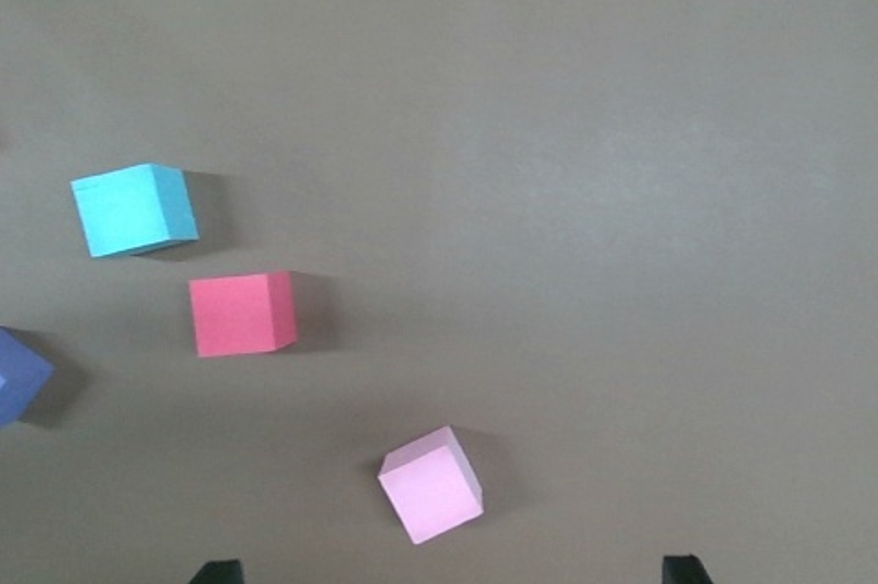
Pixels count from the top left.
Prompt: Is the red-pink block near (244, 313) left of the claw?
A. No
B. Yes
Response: B. Yes

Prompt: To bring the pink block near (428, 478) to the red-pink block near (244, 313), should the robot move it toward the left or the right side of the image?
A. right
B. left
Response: B. left

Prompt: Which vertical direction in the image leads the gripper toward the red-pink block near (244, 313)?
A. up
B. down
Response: A. up

